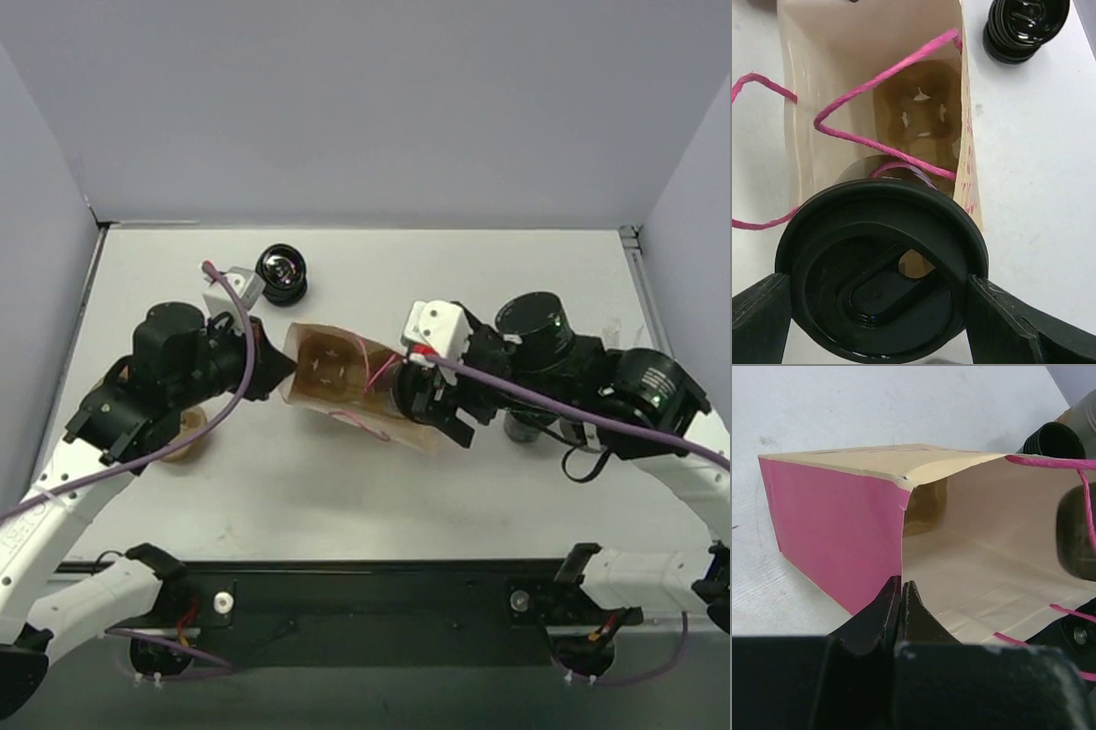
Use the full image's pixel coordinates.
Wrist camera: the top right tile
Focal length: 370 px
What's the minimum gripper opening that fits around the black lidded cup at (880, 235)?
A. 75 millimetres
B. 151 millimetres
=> A
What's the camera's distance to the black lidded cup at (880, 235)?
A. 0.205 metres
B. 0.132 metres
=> B
